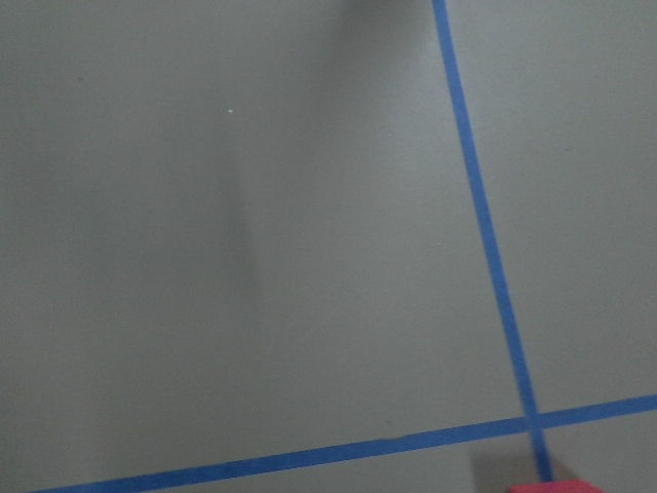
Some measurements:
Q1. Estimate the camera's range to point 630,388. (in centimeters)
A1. 32.8

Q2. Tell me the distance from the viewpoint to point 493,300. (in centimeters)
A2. 33.6

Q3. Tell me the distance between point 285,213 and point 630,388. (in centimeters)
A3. 27.0

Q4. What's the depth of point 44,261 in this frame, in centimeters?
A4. 33.7

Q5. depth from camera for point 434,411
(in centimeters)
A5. 32.3

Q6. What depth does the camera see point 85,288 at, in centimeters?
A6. 33.4

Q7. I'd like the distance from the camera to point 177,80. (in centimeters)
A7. 36.0

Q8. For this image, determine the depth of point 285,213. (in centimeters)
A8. 34.5

